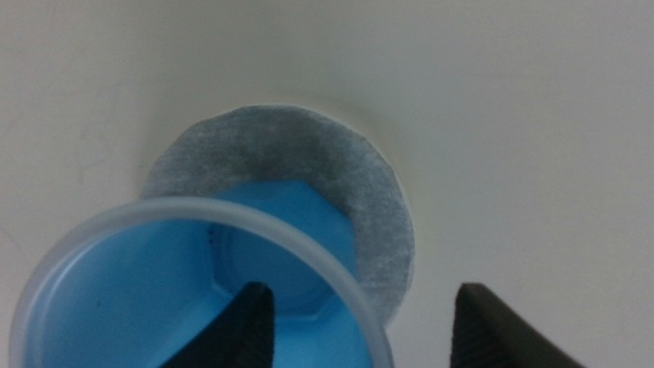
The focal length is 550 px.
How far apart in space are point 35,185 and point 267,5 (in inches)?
3.72

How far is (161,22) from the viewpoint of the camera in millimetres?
160

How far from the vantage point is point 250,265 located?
0.566ft

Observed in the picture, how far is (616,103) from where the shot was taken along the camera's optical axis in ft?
0.527

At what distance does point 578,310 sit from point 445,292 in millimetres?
42

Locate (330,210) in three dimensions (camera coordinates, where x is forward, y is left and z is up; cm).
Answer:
(16.6, -0.1, -0.8)

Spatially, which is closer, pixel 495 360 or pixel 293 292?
pixel 495 360

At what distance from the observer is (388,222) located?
0.165m

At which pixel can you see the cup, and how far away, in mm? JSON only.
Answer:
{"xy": [126, 305], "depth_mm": 159}

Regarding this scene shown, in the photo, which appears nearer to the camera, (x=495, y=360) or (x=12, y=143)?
(x=495, y=360)

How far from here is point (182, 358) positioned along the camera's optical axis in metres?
0.085

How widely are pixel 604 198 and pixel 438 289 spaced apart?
58 millimetres

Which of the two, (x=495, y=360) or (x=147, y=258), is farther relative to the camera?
(x=147, y=258)

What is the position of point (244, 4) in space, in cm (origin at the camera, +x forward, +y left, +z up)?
(15.7, 2.4, 5.1)

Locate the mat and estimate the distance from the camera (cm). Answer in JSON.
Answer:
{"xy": [308, 153], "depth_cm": 16.2}

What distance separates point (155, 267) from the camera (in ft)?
0.534

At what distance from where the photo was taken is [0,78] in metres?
0.172

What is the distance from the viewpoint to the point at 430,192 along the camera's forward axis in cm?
17.0

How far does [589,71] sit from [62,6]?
0.510ft
